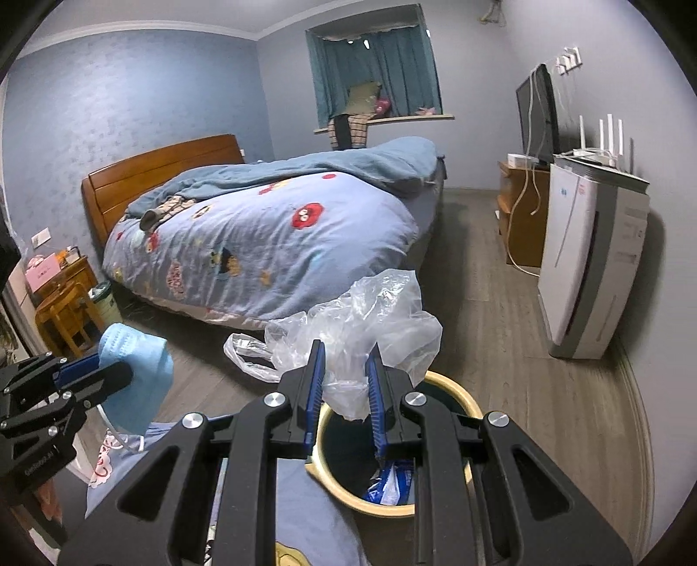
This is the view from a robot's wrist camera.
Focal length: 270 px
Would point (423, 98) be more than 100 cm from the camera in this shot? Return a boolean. true
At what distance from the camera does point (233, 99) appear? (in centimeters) approx. 241.3 cm
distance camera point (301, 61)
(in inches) approx. 95.7 in
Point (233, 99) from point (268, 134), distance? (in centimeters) approx. 75.0 cm
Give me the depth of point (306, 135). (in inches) approx. 117.7 in
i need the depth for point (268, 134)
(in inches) approx. 121.1 in
